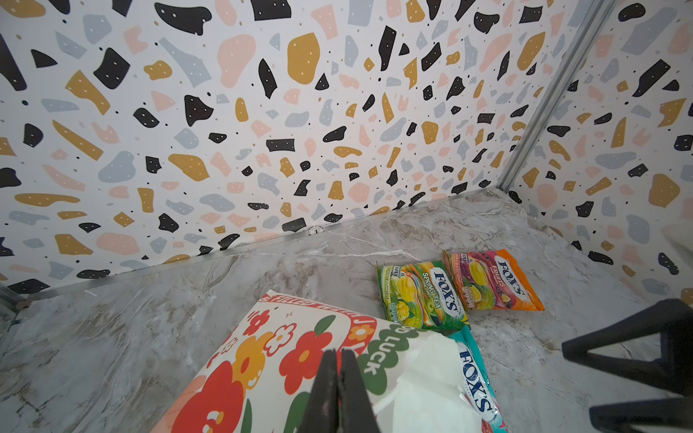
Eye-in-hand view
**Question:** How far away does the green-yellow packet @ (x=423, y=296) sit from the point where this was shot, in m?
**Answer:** about 0.436 meters

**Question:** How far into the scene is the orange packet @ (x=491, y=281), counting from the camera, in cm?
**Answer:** about 46.3 centimeters

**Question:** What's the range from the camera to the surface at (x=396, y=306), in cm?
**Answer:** about 42.2 centimeters

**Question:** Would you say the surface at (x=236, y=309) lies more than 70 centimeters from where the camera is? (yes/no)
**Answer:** no

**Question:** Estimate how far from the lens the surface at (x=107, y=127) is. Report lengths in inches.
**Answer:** about 13.6 inches

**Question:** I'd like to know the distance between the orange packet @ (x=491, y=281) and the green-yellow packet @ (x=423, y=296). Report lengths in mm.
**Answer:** about 144 millimeters

